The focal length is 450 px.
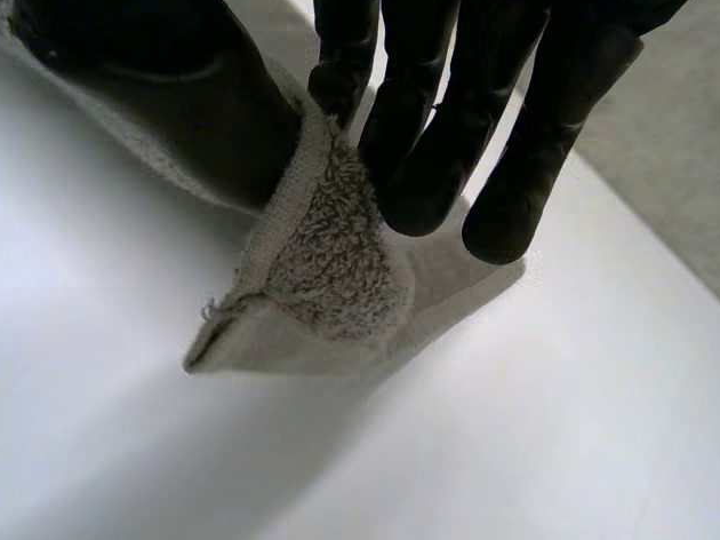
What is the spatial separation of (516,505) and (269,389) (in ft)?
0.57

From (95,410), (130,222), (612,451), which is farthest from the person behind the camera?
(612,451)

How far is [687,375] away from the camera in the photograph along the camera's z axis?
1.555ft

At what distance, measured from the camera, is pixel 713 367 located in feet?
1.69

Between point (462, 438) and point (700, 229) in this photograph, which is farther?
point (700, 229)

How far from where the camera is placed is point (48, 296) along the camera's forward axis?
221 mm

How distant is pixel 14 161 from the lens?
0.25 m

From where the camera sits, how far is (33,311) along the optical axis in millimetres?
215

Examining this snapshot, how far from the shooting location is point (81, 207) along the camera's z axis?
254mm

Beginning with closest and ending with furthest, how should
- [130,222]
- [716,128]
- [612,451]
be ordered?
[130,222], [612,451], [716,128]

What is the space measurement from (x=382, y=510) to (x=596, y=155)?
645 millimetres

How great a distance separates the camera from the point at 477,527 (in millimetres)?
261

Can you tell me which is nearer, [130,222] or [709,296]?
[130,222]

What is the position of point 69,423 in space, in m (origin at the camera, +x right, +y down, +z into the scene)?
(-0.130, 0.068, 0.198)

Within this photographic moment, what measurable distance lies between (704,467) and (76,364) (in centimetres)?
49.7

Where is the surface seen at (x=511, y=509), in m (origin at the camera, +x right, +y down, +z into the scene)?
(0.094, 0.148, 0.279)

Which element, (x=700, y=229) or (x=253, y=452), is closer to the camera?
(x=253, y=452)

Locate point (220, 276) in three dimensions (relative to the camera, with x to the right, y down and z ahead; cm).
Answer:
(-8.5, 0.4, 27.1)

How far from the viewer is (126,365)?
22.1 cm

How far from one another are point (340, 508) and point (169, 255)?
16.9cm

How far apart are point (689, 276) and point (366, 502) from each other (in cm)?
62.8

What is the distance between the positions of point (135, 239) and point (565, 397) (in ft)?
1.09

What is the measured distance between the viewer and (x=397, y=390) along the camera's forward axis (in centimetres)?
28.5
